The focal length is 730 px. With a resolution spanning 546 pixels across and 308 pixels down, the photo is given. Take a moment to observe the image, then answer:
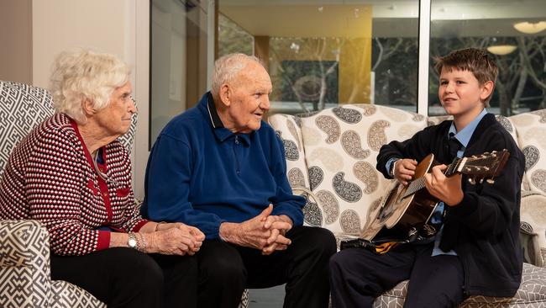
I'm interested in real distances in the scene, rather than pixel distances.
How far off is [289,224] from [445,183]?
0.62m

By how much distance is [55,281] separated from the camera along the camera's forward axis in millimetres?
2211

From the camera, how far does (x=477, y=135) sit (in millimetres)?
2699

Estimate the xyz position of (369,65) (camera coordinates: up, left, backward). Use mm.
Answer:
(541, -587, -4453)

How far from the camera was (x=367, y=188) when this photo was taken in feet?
11.3

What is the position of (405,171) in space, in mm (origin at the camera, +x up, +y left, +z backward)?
(-67, -513, -2828)

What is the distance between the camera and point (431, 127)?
303 cm

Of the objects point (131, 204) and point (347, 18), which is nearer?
point (131, 204)

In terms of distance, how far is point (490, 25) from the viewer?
4387 millimetres

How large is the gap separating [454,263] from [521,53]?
2.30m

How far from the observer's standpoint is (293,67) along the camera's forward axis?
4527mm

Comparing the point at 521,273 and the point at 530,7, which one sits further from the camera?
the point at 530,7

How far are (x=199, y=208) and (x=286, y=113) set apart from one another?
195cm

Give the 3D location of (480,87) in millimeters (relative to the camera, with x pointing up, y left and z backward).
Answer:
(254, -791, -2775)

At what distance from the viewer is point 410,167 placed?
2826 millimetres

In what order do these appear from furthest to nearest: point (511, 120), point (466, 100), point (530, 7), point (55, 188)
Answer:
point (530, 7)
point (511, 120)
point (466, 100)
point (55, 188)

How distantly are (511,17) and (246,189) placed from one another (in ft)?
7.86

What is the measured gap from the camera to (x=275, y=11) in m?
4.45

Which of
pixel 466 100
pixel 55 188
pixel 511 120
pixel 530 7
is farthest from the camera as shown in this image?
pixel 530 7

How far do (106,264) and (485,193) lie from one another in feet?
4.22

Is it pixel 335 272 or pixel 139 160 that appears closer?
pixel 335 272

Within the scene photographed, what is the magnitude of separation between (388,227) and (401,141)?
870 millimetres

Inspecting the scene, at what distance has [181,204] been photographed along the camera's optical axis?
2.62 meters
